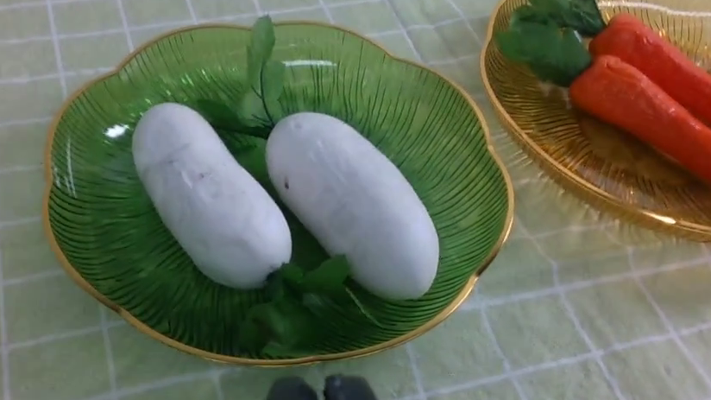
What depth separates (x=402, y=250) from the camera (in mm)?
367

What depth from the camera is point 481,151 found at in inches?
17.18

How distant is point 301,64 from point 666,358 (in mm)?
259

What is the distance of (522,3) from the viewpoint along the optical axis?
0.539 m

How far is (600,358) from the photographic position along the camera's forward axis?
1.308 ft

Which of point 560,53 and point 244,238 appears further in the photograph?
point 560,53

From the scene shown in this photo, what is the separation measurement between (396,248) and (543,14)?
9.44 inches

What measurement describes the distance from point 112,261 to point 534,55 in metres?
0.294

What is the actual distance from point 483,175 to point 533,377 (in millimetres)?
111

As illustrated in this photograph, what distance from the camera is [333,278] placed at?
0.364 meters

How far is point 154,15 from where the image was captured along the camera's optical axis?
53.4 cm

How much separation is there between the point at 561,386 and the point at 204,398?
173mm

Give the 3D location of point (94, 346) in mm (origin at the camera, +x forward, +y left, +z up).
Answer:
(367, 126, -71)

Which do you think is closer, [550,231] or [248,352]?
[248,352]

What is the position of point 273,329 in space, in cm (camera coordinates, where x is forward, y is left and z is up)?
(36.3, 3.9, -6.1)

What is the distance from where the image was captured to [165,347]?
37.1cm

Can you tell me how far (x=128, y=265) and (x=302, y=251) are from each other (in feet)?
0.295

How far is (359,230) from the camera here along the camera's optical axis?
368mm

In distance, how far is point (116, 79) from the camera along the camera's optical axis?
1.445 ft

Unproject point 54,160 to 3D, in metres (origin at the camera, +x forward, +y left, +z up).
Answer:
(0.397, 0.156, 0.021)

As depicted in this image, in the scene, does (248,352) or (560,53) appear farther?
(560,53)
